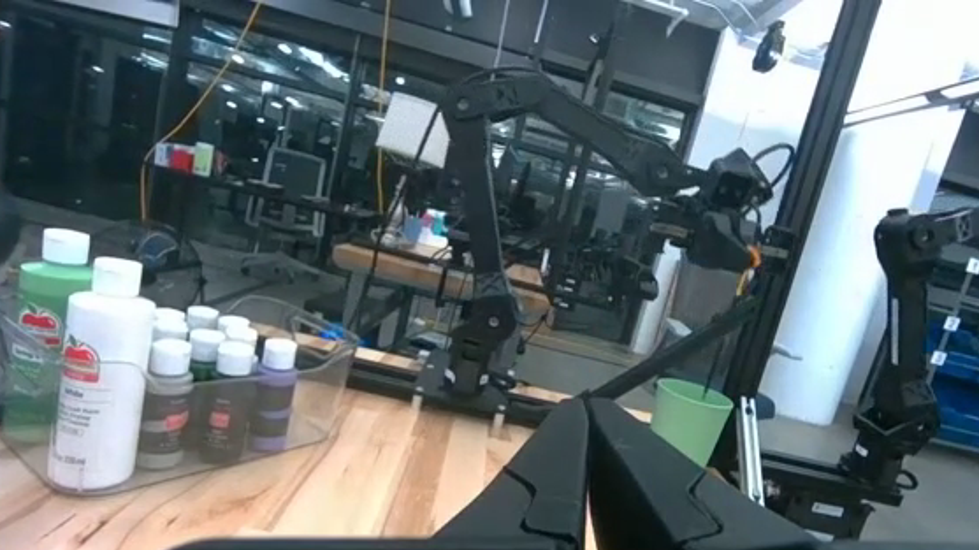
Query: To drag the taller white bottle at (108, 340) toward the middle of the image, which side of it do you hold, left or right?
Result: Right
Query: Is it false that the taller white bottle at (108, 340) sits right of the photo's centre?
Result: Yes
